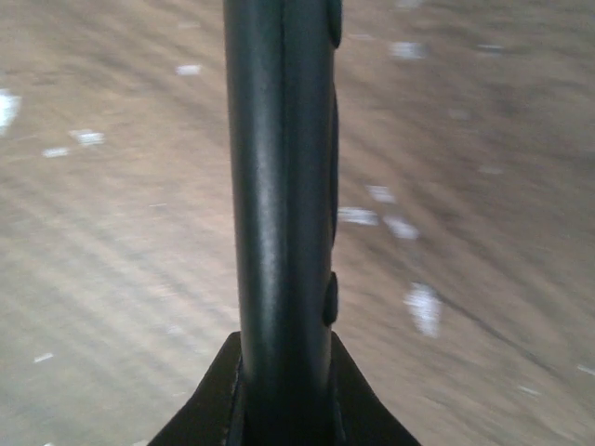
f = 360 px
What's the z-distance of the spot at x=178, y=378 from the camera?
The camera is 16.8 centimeters from the spot at x=178, y=378.
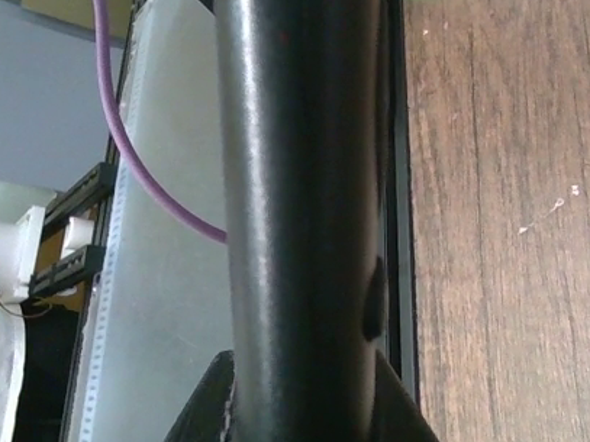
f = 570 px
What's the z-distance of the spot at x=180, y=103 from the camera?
The camera is 61.8 centimeters from the spot at x=180, y=103.
